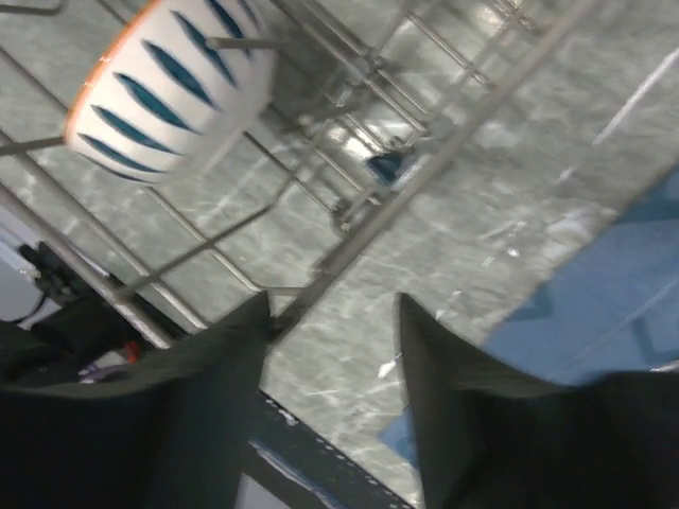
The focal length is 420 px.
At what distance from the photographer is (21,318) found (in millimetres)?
495

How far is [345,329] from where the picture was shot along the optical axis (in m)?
0.335

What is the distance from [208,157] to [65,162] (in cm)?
27.5

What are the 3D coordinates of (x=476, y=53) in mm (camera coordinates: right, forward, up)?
(71, 228, 110)

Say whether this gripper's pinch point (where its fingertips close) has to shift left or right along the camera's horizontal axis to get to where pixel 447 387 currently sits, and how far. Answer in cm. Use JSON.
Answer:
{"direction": "right", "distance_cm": 2.3}

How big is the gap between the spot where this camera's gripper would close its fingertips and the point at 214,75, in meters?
0.100

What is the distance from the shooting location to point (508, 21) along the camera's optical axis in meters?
0.217

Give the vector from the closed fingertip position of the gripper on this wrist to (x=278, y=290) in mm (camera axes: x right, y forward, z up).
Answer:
(-52, 195, -13)

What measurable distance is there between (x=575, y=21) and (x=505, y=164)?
7.8 centimetres

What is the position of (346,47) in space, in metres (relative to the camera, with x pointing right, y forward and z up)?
(-0.001, 0.251, 0.124)

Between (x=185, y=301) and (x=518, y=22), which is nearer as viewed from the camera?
(x=518, y=22)

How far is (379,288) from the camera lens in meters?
0.309

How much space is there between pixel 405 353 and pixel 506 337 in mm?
194

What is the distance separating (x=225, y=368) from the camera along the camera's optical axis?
0.092 m

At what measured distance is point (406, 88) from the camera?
24.8 cm

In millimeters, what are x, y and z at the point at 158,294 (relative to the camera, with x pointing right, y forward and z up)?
(-182, 401, -41)

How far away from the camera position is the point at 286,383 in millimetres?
384

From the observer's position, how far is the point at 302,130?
283mm

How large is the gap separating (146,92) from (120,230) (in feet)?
0.890

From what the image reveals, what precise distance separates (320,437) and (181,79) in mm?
342

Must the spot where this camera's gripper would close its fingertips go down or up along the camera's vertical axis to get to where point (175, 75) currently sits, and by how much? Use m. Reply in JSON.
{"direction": "up", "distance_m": 0.085}

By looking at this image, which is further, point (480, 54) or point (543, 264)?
point (543, 264)

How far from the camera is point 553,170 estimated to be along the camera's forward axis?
0.236m

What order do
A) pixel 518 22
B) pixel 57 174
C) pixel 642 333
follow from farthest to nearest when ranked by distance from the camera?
pixel 57 174, pixel 642 333, pixel 518 22

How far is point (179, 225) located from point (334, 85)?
18.4cm

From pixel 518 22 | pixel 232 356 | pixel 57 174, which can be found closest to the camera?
pixel 232 356

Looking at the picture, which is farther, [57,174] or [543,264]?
[57,174]
